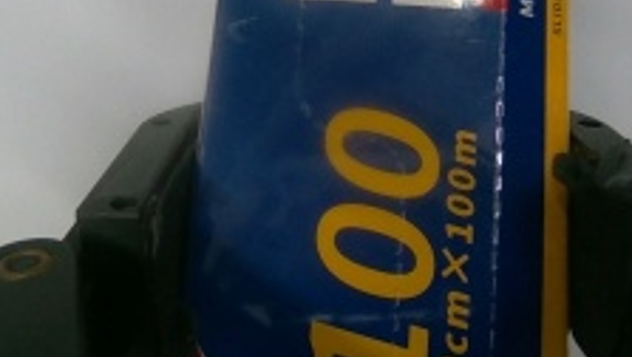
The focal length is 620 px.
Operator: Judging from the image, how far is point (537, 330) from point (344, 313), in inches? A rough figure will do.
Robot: About 1 inch
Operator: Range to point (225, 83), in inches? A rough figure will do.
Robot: About 3 inches
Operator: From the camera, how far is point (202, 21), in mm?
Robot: About 143 millimetres
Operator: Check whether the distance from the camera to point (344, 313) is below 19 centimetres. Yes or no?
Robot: Yes
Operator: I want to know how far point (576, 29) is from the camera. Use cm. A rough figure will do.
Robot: About 15 centimetres
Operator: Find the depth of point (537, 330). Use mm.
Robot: About 80 millimetres
